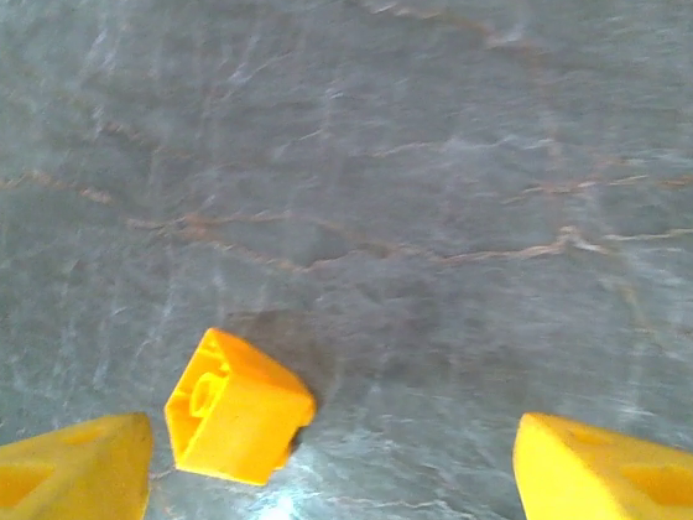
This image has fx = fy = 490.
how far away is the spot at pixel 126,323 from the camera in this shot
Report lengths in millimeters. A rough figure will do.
173
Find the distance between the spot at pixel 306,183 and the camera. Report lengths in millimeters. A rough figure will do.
165
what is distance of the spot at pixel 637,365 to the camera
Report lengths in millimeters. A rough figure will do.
142
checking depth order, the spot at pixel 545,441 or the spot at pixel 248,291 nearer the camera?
spot at pixel 545,441
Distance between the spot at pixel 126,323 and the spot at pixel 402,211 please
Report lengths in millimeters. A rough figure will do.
107
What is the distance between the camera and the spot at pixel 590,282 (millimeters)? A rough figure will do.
146
